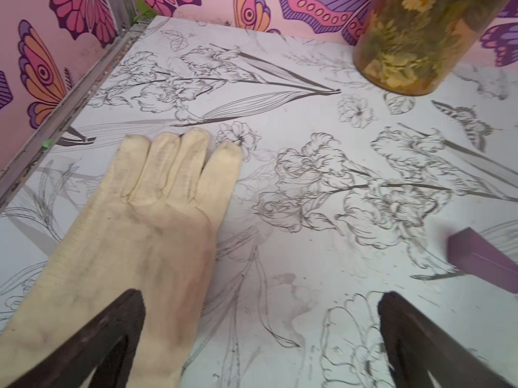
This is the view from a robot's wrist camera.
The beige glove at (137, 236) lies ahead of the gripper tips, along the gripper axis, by 106 mm.
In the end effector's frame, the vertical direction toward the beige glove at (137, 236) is down.
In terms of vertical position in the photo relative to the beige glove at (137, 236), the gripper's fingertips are further down.
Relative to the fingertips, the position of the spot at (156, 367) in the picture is lower.
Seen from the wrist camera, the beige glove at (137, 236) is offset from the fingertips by 111 mm left.
